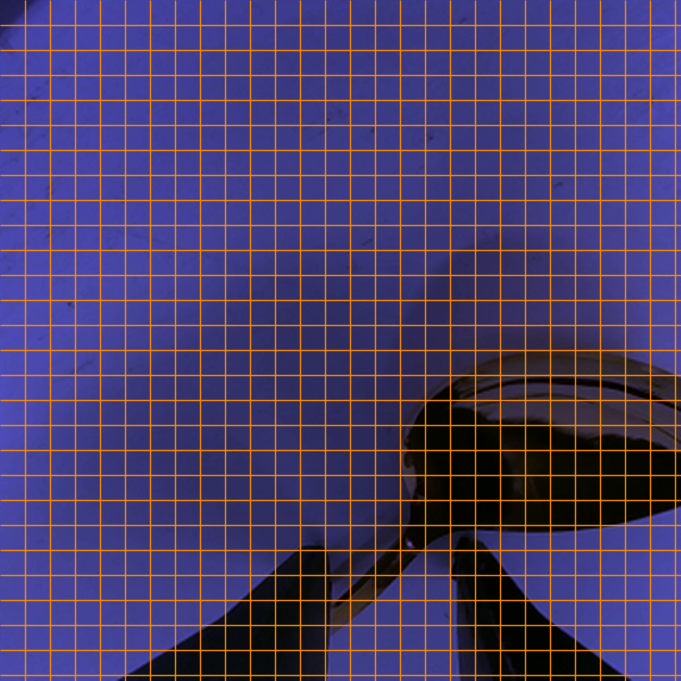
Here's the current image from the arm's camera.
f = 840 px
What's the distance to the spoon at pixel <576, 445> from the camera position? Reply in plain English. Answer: It's about 4.9 inches away.
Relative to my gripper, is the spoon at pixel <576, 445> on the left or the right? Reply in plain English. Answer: Right, as far as I can tell.
